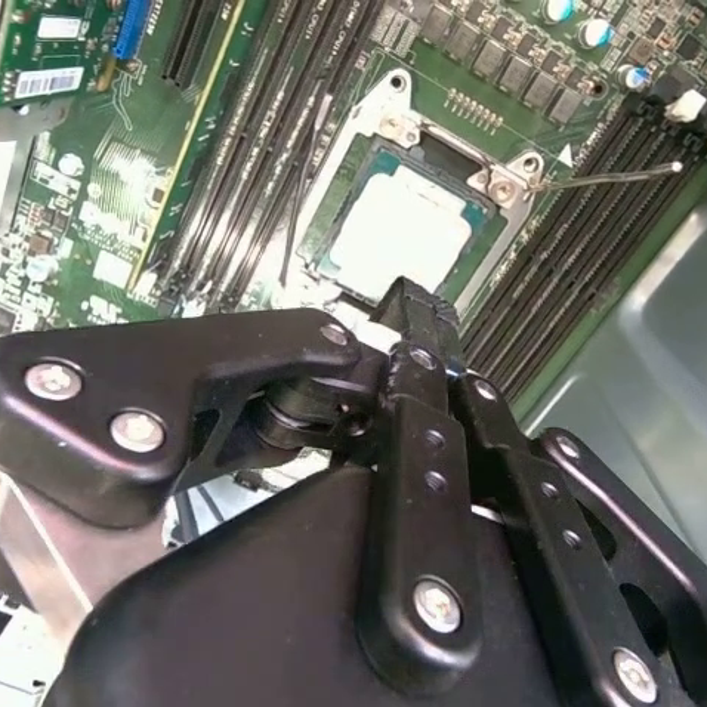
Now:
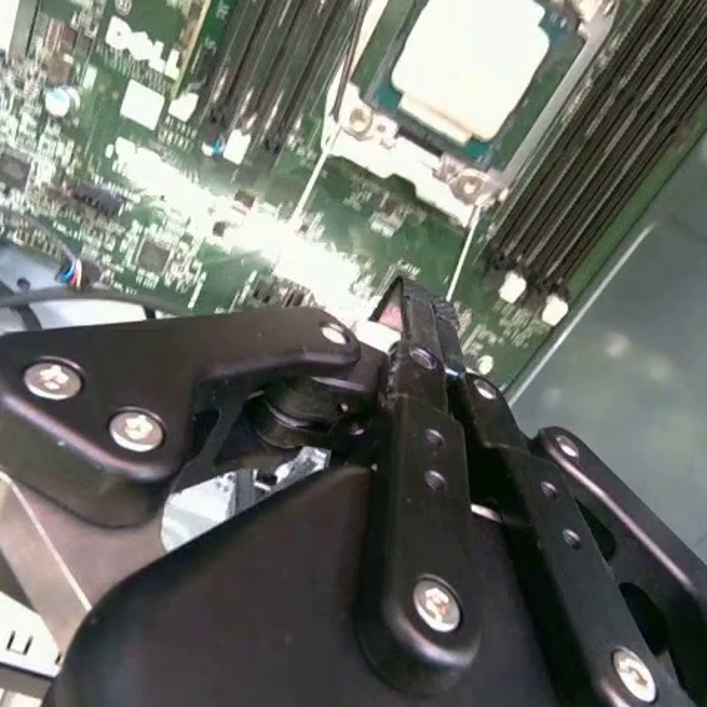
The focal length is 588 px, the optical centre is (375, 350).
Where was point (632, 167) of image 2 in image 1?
[556, 325]
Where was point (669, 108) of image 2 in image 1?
[587, 277]
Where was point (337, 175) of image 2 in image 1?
hidden
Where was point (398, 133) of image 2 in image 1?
[339, 298]
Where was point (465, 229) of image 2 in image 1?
hidden
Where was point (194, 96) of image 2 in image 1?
[154, 275]
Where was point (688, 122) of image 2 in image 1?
[606, 288]
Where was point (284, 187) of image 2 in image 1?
hidden
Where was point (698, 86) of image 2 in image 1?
[614, 259]
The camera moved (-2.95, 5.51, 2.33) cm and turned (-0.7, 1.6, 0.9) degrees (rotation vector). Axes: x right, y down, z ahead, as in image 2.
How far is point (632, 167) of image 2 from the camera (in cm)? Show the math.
In image 1: (556, 325)
Lens distortion: small
With the camera's turn undone = (556, 325) rotated by (0.7, -1.6, -0.9) degrees = (538, 315)
Shift in y = 315 - 167 = 148 px
Pixels from centre = 315 - 350 = -35 px
Depth = (focal length × move down - pixels from centre × move ahead) / shift = (588 × 5.51 - (-35) × 2.33) / 148 = (3239.88 - (-81.55)) / 148 = 3321.43 / 148 = 22.4 cm
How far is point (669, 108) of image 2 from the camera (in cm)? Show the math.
In image 1: (587, 277)
Lens distortion: small
With the camera's turn undone = (587, 277) rotated by (0.7, -1.6, -0.9) degrees = (568, 267)
Shift in y = 267 - 108 = 159 px
Pixels from centre = 267 - 350 = -83 px
Depth = (focal length × move down - pixels from centre × move ahead) / shift = (588 × 5.51 - (-83) × 2.33) / 159 = (3239.88 - (-193.39)) / 159 = 3433.27 / 159 = 21.6 cm
